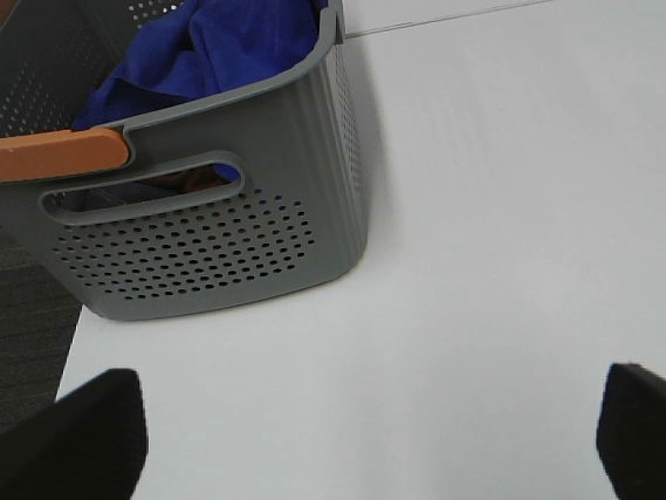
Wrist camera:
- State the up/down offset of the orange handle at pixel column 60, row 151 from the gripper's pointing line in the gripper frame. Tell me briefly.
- Target offset 0.014 m up.
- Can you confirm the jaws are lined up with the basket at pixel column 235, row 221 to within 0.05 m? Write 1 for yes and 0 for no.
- 0
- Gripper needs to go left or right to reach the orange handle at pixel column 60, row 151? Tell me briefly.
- Confirmed: left.
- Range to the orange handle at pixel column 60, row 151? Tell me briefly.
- About 0.308 m from the camera.
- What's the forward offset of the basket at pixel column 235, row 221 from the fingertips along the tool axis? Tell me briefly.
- Still 0.264 m.
